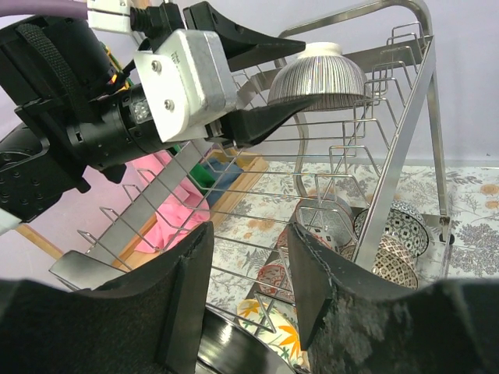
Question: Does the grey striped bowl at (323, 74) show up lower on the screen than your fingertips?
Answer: no

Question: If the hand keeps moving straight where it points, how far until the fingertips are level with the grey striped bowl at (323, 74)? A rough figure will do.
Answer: 6 in

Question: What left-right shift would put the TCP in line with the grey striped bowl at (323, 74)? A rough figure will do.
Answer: right: 2 in

